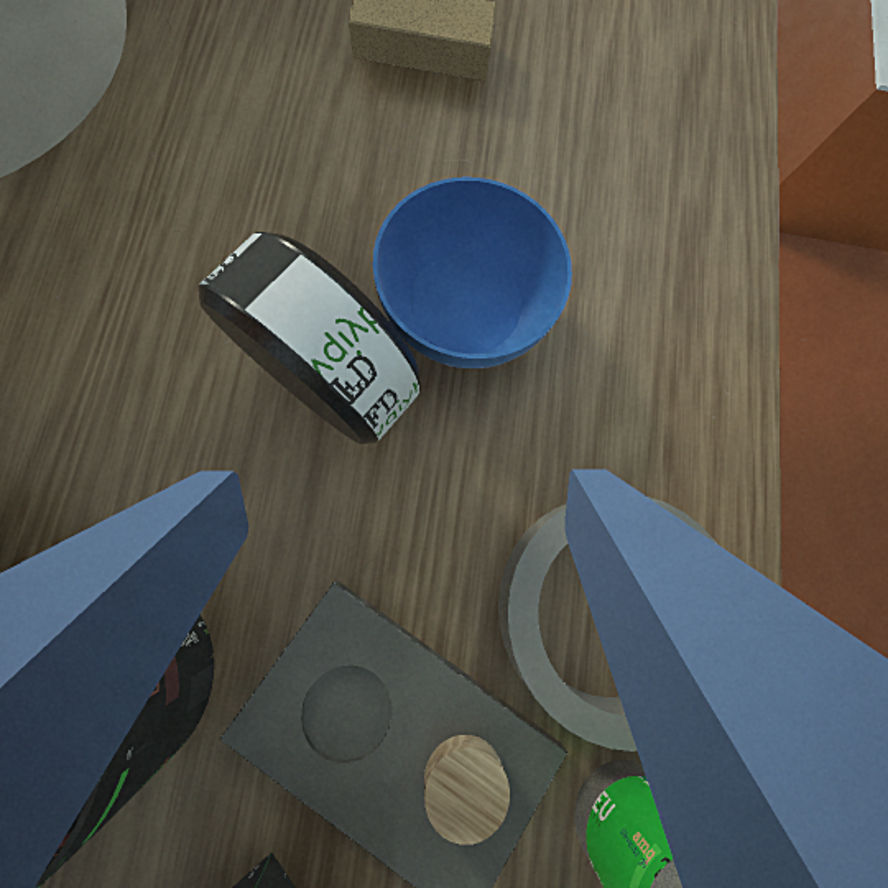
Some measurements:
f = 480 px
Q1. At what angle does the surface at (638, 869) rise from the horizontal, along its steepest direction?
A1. around 90°

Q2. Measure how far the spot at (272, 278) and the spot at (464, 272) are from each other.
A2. around 0.114 metres

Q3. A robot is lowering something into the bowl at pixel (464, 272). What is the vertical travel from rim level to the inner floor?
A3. around 0.033 metres

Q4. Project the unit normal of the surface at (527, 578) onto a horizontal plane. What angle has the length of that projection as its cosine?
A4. around 90°

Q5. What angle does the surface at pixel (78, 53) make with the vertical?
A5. around 5°

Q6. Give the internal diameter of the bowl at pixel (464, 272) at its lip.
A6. around 0.082 metres

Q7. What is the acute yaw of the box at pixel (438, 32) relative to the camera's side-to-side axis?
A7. around 7°

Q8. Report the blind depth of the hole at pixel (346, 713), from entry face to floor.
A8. around 0.003 metres

